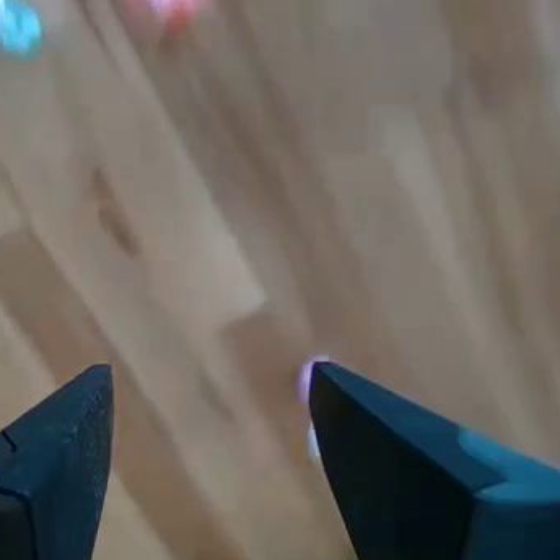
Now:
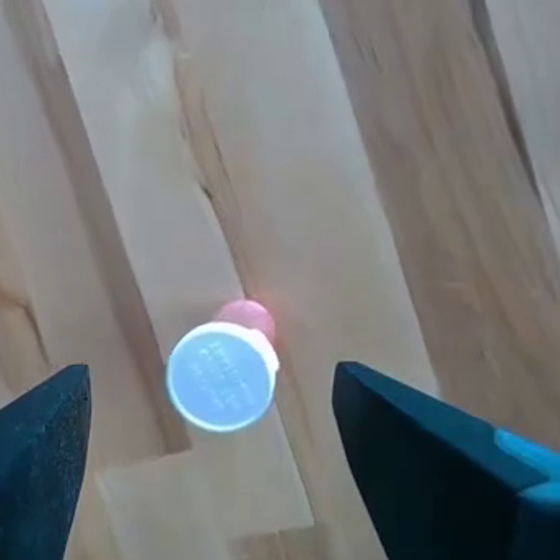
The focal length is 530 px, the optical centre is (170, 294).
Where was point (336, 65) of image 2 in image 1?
hidden
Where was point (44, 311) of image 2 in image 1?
out of view
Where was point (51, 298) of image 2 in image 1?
out of view
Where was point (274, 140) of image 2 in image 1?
hidden
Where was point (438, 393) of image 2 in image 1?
[158, 547]
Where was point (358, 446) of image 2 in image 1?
on the gripper
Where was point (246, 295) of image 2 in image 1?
hidden
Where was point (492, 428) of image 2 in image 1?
on the gripper
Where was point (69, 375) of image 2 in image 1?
on the gripper
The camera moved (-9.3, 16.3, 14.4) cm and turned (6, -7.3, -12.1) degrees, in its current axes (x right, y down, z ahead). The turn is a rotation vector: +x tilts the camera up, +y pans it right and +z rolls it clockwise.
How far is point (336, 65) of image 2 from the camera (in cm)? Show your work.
Same point in image 1: hidden, so can't triangulate
Estimated depth ≈ 16.9 cm
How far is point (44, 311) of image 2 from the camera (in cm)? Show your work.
Same point in image 1: out of view, so can't triangulate
Estimated depth ≈ 20.7 cm
